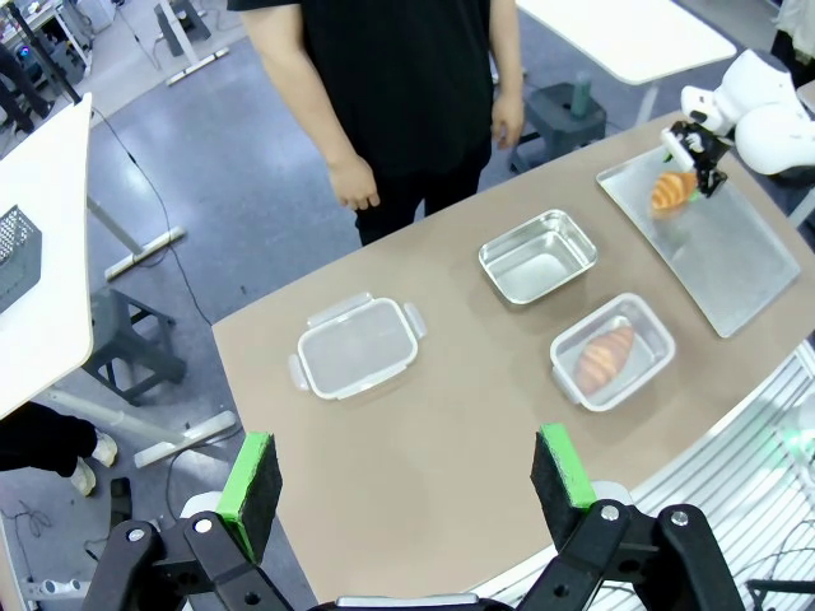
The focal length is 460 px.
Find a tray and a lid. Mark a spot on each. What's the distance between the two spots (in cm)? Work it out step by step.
Tray: at (727, 262), depth ≈ 75.2 cm
Lid: at (357, 345), depth ≈ 76.0 cm
Difference in the image plane ≈ 72.9 cm
Depth difference = 76.0 - 75.2 = 0.8 cm
Distance = √(difference in the image plane² + depth difference²) = √(72.9² + 0.8²) = 72.9 cm
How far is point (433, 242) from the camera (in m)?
0.834
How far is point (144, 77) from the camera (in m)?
2.829
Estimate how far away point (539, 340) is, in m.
0.737
